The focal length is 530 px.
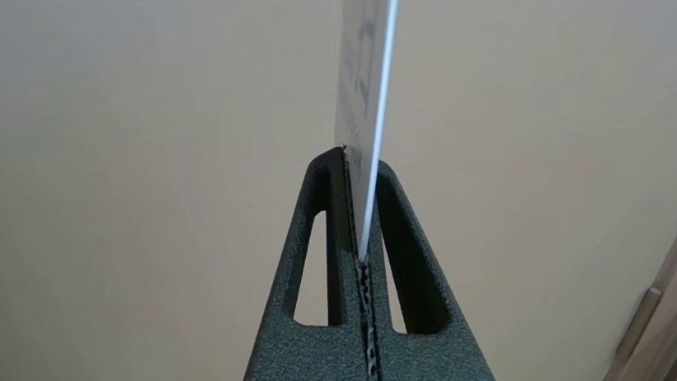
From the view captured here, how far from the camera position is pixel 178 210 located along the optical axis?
2.084 ft

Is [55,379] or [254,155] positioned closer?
[254,155]

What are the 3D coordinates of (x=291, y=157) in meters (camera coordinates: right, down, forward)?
(-0.056, -0.038, 0.613)

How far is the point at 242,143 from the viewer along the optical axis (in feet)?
1.97

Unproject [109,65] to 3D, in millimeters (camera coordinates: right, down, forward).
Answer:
(-242, -132, 544)

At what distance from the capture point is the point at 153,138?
0.59 meters

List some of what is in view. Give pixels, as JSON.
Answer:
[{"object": "sign", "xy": [364, 45]}]

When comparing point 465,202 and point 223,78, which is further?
point 465,202

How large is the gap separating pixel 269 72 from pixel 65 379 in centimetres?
56.0

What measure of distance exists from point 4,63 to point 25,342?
406 mm

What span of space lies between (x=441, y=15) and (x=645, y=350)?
588 millimetres

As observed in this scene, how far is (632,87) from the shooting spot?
0.61 metres

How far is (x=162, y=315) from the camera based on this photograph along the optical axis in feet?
2.33

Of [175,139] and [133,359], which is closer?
[175,139]

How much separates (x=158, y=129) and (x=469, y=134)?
0.35 metres

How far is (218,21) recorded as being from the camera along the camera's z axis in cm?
53.3

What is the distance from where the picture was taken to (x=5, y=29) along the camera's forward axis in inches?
20.33

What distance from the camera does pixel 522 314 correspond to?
765 millimetres
